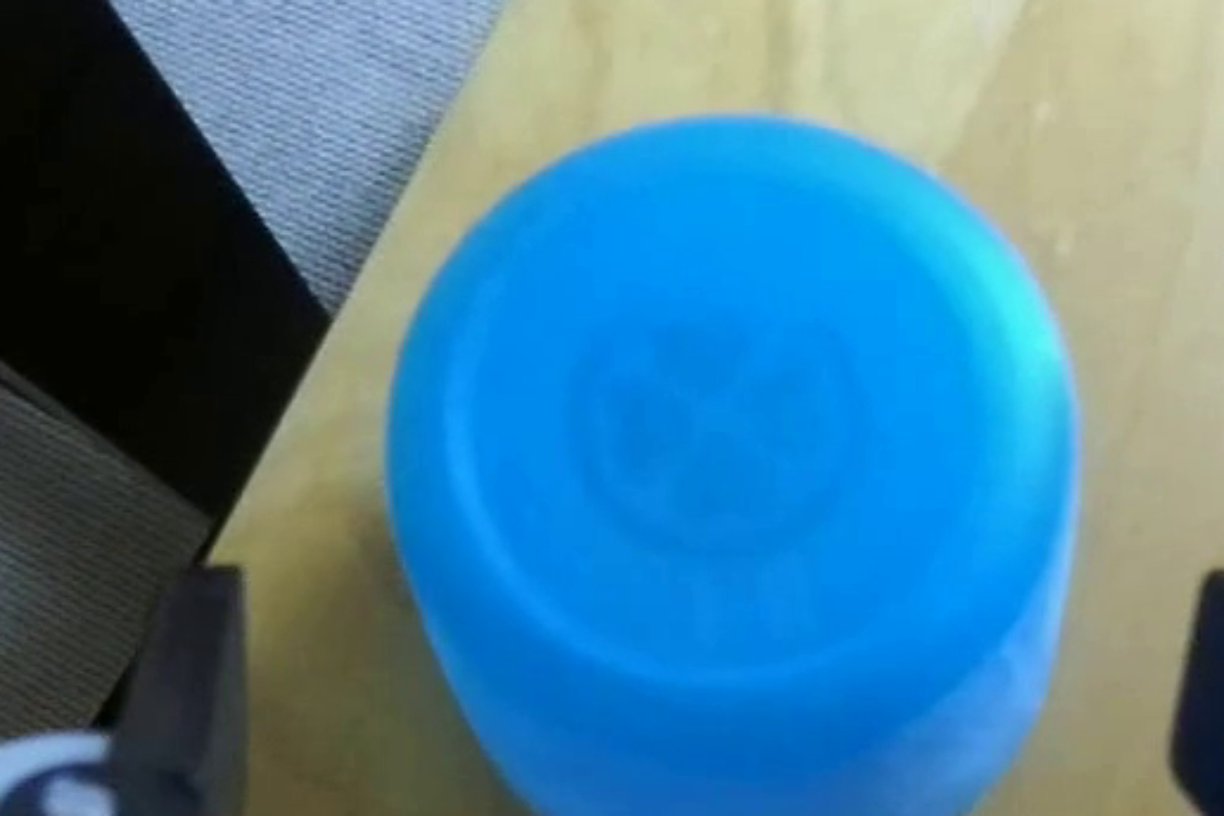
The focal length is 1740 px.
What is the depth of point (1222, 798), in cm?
15.2
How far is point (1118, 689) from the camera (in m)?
0.21
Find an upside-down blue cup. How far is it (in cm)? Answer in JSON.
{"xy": [736, 473], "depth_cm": 14.1}
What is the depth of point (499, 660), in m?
0.14
